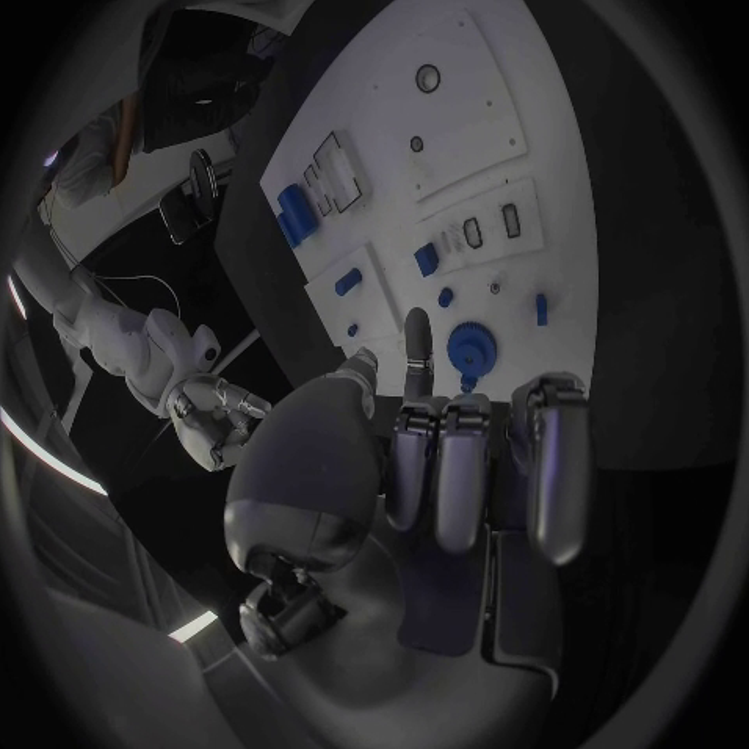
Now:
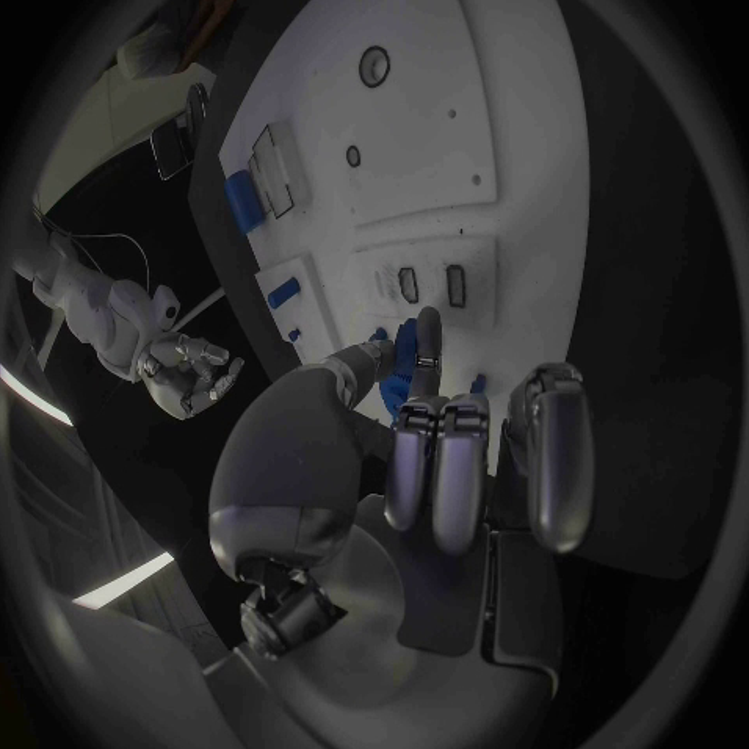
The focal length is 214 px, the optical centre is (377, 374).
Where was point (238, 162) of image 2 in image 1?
[287, 180]
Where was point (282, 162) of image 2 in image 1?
[347, 160]
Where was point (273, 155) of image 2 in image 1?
[337, 156]
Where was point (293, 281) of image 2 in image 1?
[354, 271]
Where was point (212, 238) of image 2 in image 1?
[245, 276]
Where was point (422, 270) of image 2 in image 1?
[483, 216]
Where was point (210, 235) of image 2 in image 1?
[243, 274]
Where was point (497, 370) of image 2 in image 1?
[554, 284]
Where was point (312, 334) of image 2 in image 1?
[373, 321]
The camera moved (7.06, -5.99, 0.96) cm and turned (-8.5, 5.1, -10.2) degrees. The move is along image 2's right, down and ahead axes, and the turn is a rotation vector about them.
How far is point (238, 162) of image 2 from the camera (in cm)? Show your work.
Match in image 1: (287, 180)
Lens distortion: too large to triangulate
Estimated depth ≈ 18.6 cm
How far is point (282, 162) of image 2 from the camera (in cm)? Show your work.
Match in image 1: (347, 160)
Lens distortion: too large to triangulate
Estimated depth ≈ 13.9 cm
